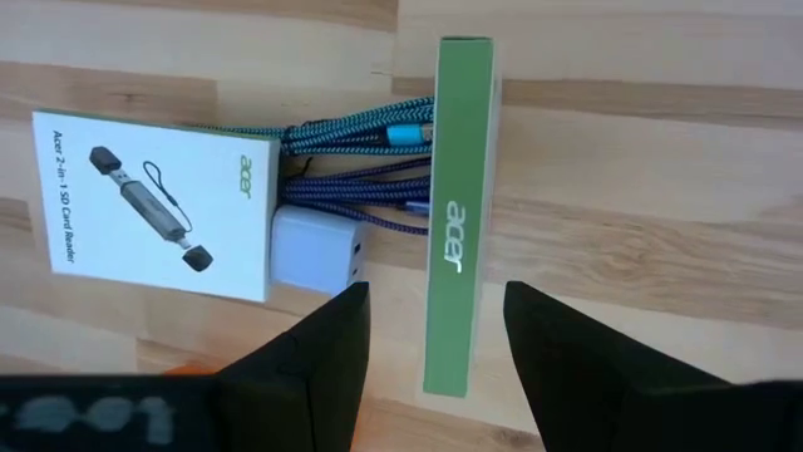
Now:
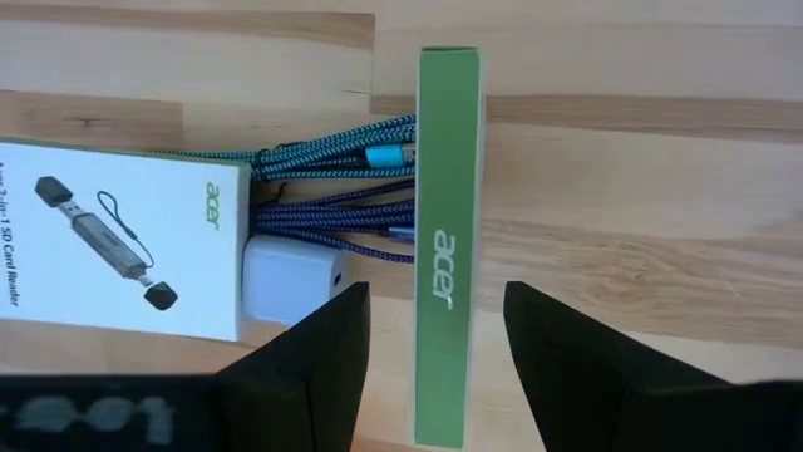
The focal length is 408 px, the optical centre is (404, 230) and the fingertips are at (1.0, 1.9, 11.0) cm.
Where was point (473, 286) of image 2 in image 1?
[481, 256]
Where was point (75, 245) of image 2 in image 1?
[123, 209]
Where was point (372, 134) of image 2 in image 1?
[393, 114]
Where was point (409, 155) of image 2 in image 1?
[427, 134]
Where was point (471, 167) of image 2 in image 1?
[482, 146]
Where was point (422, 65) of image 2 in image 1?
[441, 53]
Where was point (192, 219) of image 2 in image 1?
[228, 189]
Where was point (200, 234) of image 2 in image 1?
[234, 203]
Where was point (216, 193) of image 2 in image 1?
[249, 166]
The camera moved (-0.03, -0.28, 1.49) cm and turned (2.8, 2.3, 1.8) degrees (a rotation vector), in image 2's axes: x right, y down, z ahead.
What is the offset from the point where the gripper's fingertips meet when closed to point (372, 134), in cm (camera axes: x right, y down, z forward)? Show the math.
In image 1: (393, 114)
Lens distortion: small
Corrected for the turn = (393, 114) rotated by (-2.8, -2.3, -1.8) degrees = (374, 136)
Disparity in x = 374 - 372 = 2 px, too small to triangulate
Depth by eye ≈ 18.4 cm
Right of the camera = (x - centre x) * depth / focal length = (372 - 404) * 18.4 / 408 = -1.4 cm
Down from the camera = (y - centre y) * depth / focal length = (134 - 230) * 18.4 / 408 = -4.3 cm
From the fingertips = (right, down, depth) - fingertips = (-1.4, -4.3, 18.4) - (1.0, 1.9, 11.0) = (-2.4, -6.2, 7.4) cm
Between the fingers? no
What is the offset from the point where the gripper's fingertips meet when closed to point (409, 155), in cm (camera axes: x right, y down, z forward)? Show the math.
In image 1: (427, 134)
Lens distortion: small
Corrected for the turn = (427, 134) rotated by (-2.8, -2.3, -1.8) degrees = (408, 155)
Disparity in x = 408 - 409 = -1 px, too small to triangulate
Depth by eye ≈ 18.5 cm
Right of the camera = (x - centre x) * depth / focal length = (409 - 404) * 18.5 / 408 = 0.2 cm
Down from the camera = (y - centre y) * depth / focal length = (155 - 230) * 18.5 / 408 = -3.4 cm
From the fingertips = (right, down, depth) - fingertips = (0.2, -3.4, 18.5) - (1.0, 1.9, 11.0) = (-0.8, -5.3, 7.5) cm
Between the fingers? no
